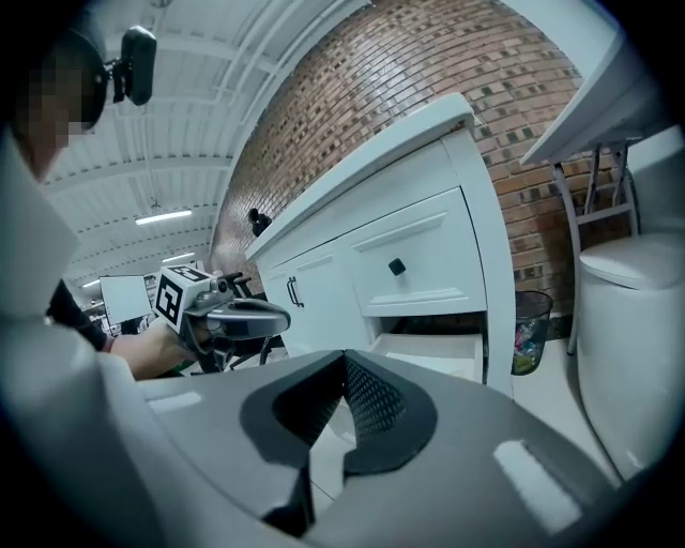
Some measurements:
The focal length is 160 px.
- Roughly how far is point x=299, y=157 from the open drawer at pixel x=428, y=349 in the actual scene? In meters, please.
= 1.420
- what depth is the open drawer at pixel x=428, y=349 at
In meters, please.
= 0.349
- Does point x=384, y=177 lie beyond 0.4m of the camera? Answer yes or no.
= No.
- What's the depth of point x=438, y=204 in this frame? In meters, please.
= 0.244
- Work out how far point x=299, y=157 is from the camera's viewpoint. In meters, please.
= 1.079
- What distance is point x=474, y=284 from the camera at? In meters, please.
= 0.236
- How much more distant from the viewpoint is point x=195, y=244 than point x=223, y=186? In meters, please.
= 0.958
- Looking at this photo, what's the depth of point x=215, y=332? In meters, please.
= 0.169
